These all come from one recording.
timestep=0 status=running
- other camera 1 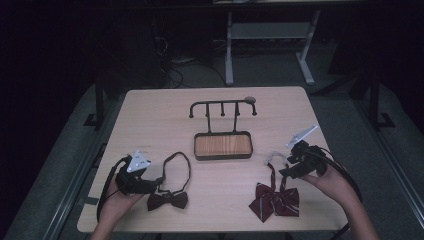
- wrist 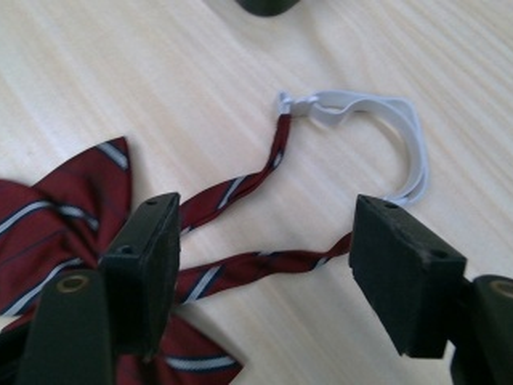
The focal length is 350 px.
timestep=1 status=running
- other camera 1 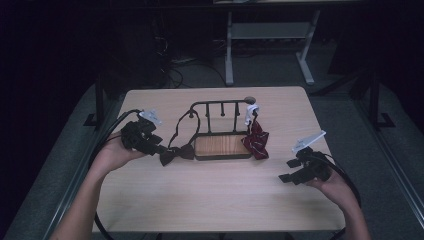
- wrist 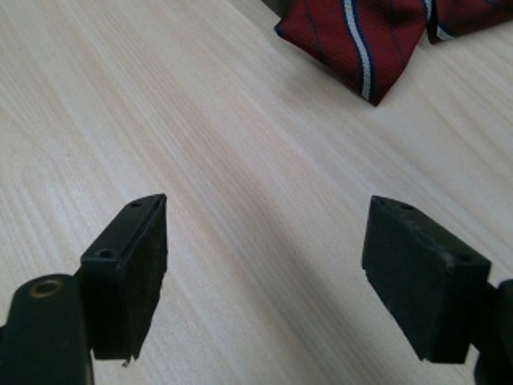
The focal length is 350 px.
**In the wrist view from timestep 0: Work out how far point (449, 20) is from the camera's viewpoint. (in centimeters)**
18.8 cm

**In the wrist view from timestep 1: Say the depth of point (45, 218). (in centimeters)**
17.0 cm

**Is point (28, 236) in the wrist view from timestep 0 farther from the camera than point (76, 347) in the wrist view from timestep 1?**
yes

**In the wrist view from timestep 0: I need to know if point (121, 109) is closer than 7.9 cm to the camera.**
no

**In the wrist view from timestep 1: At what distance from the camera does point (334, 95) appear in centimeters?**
17.6 cm

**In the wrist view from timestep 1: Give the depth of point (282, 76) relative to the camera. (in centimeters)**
18.1 cm

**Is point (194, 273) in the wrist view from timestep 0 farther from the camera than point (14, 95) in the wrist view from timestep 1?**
no

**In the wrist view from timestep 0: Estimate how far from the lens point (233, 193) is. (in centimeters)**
16.7 cm

